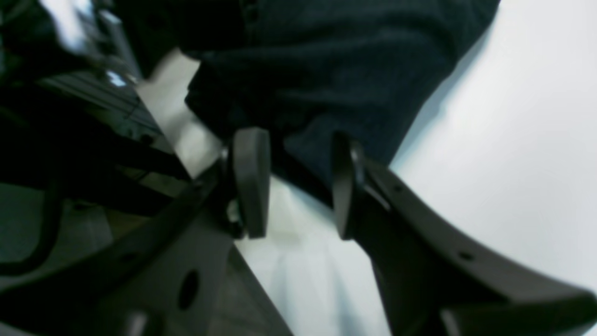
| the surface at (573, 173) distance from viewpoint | 13.1 cm. |
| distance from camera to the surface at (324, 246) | 18.1 cm. |
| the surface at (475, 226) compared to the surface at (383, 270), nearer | The surface at (383, 270). |
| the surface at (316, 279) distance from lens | 17.6 cm. |
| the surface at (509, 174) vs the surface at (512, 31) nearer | The surface at (509, 174). |
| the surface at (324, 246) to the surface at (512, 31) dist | 19.1 cm. |
